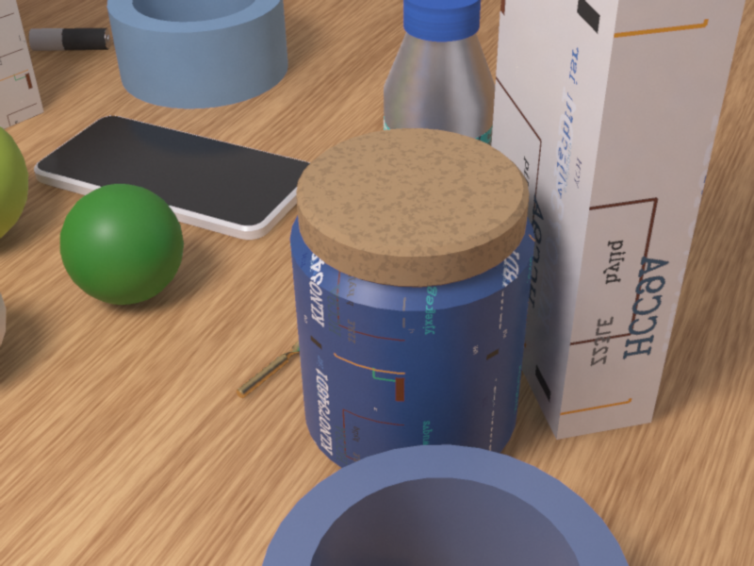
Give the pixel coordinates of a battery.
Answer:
[69,39]

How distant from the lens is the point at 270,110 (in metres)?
0.582

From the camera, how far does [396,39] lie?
2.162 feet

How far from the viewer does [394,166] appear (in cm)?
32.7

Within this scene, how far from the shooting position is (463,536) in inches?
12.34

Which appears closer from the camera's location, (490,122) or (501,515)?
(501,515)

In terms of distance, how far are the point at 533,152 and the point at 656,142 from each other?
0.060 metres

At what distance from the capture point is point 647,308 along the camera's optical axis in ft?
1.117

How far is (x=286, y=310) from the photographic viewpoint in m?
0.436

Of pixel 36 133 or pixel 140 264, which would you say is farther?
pixel 36 133

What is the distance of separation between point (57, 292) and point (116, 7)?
0.218 metres

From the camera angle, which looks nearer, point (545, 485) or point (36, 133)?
point (545, 485)

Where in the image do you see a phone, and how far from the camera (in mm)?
[180, 174], 512 mm

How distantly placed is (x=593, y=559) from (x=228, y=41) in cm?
39.2

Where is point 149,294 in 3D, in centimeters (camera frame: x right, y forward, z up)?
(-9.9, 42.6, -0.5)

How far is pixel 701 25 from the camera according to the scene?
277mm

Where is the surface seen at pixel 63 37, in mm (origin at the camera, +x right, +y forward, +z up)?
(-204, 642, 160)

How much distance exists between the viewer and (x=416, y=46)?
1.255 feet

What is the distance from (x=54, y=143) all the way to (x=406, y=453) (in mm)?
341
